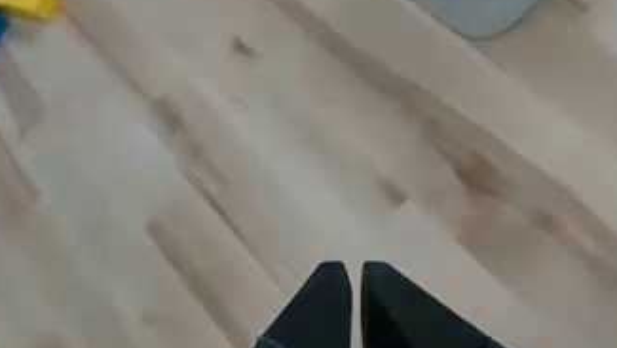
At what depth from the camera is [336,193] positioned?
1.179 feet

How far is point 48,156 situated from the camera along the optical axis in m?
0.44

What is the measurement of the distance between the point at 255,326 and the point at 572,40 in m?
0.24

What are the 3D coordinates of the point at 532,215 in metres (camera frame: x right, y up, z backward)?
(0.117, -0.022, -0.320)

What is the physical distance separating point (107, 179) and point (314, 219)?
15.2 centimetres

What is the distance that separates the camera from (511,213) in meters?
0.32

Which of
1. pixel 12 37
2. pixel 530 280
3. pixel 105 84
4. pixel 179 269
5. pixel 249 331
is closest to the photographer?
pixel 530 280

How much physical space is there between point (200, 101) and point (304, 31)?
83 mm

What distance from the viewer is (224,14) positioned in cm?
42.3

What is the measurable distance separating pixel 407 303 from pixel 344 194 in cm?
27.1

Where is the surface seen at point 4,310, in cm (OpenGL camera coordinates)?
(-20.7, -9.3, -41.5)

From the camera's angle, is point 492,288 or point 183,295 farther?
point 183,295

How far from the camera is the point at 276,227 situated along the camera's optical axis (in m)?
0.37

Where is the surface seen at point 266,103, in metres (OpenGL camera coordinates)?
(-0.026, 0.044, -0.392)

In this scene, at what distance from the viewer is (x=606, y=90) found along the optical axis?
32.6cm

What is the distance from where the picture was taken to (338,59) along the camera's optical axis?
384 millimetres

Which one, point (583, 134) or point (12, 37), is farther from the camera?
point (12, 37)

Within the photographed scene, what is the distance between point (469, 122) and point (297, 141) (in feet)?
0.34

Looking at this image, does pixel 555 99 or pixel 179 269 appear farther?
pixel 179 269

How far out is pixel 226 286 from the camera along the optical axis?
0.37 metres

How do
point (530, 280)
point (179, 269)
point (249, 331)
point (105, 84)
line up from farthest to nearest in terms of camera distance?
1. point (105, 84)
2. point (179, 269)
3. point (249, 331)
4. point (530, 280)

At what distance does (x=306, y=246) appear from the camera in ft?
1.17

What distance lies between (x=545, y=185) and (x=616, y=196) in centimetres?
3.4
